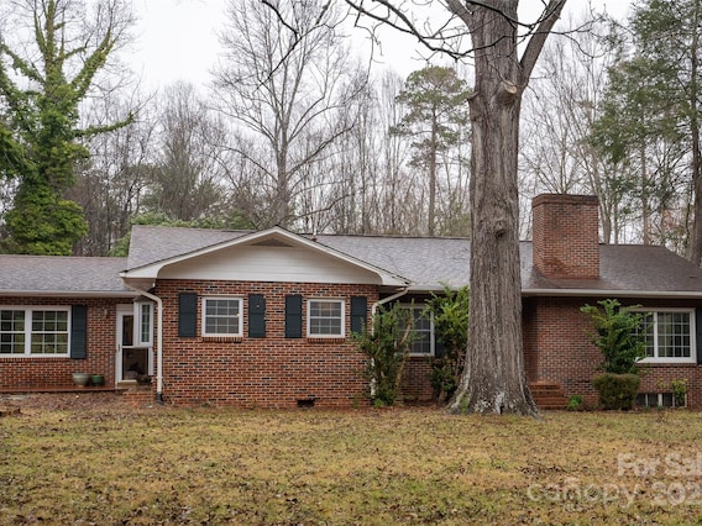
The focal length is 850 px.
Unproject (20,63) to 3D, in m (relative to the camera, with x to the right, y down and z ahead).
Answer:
(-11.47, -6.92, 29.34)

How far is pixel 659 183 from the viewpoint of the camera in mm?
23263

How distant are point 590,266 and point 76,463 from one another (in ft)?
44.2

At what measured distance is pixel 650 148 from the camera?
2794cm

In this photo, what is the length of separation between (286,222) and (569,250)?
14.3 metres

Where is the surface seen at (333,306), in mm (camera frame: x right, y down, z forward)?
(-357, 874, 16859)

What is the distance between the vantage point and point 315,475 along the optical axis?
8921mm

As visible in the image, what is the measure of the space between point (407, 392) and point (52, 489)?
36.2 ft

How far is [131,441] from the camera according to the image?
36.1ft

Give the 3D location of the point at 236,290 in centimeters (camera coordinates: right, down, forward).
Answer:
(-220, 54, 1629)

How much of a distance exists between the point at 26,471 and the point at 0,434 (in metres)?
2.85

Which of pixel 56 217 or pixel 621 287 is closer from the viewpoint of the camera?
pixel 621 287

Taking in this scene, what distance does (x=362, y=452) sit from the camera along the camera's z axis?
1040 centimetres

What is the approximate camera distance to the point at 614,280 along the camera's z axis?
19275mm

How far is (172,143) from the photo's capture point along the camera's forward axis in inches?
1398

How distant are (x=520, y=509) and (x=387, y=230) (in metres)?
26.8

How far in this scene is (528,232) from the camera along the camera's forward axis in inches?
1332

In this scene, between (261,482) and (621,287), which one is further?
(621,287)

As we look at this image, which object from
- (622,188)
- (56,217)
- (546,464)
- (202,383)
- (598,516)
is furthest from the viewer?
(56,217)

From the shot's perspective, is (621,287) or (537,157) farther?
(537,157)

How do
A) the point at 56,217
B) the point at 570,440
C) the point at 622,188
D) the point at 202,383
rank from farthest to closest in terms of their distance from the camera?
the point at 56,217
the point at 622,188
the point at 202,383
the point at 570,440

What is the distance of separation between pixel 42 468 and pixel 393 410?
7959 mm

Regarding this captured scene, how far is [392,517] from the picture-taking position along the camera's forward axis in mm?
7325
